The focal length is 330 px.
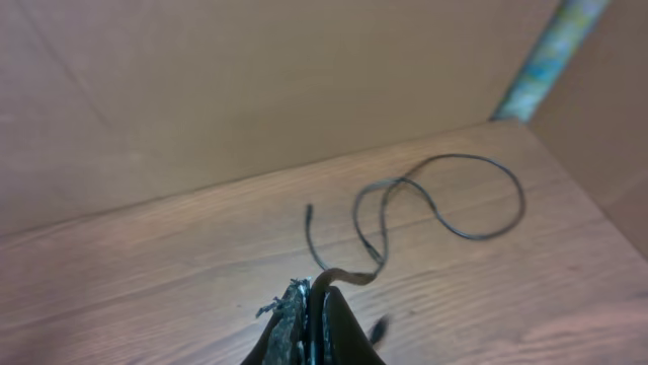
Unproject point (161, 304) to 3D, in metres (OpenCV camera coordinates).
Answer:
(-0.239, 0.185, 0.488)

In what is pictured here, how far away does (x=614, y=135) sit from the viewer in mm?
524

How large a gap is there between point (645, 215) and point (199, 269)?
2.286ft

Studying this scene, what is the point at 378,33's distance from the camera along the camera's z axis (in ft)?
1.480

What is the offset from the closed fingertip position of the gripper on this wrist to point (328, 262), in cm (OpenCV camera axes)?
(1.2, 9.3, 42.4)

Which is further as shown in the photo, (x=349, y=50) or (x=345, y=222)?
(x=345, y=222)

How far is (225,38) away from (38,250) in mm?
479

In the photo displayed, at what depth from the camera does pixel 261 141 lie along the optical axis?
1.810 feet

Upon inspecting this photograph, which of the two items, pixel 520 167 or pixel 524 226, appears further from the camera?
pixel 520 167

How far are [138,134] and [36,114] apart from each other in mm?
113

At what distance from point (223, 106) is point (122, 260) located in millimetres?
302

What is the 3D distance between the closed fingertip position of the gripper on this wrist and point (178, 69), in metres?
0.406

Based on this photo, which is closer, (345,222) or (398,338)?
(398,338)

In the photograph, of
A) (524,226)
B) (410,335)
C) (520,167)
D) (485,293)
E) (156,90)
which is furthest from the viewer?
(520,167)

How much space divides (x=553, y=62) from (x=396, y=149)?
1.056 feet

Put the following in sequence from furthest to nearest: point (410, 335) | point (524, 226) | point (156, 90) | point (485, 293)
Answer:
point (524, 226) → point (485, 293) → point (410, 335) → point (156, 90)

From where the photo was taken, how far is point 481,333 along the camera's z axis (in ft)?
1.488

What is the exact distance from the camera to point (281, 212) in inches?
22.55

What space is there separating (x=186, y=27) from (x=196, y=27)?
11 millimetres

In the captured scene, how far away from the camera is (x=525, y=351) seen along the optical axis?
0.439 meters

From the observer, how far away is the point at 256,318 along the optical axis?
1.551 ft

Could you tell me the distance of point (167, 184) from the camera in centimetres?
56.8

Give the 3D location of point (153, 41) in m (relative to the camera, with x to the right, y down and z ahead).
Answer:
(-0.195, -0.162, 0.378)

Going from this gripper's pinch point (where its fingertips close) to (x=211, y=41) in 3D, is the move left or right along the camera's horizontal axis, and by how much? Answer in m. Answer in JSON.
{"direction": "left", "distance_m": 0.133}

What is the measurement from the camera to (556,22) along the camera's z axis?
1.771 ft

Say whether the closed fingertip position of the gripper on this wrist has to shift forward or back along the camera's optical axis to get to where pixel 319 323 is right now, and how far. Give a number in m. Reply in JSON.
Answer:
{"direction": "back", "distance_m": 0.020}

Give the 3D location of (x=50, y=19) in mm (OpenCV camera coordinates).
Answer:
(-278, -165, 334)
